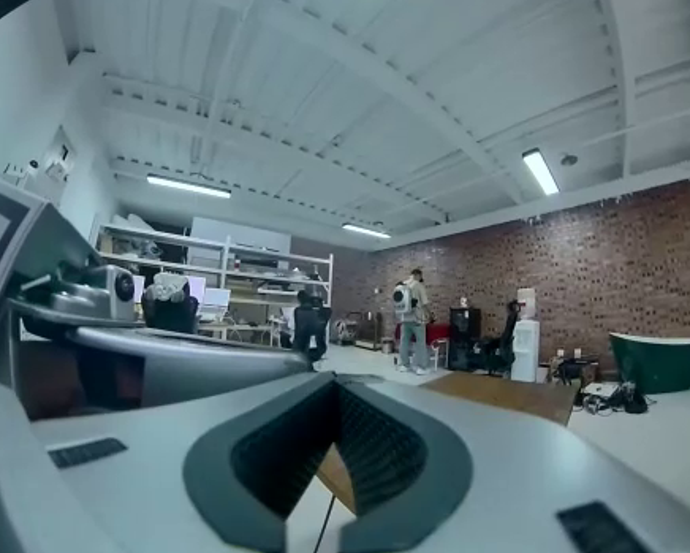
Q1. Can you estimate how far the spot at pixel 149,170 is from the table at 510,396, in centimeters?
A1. 465.8 cm

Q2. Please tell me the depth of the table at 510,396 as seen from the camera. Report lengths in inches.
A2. 29.7 in

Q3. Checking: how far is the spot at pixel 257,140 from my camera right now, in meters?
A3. 2.328 m

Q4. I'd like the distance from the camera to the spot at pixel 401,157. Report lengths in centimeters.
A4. 270.9 cm

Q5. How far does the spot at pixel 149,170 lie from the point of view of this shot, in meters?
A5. 2.819 m

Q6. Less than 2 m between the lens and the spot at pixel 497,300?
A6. nope

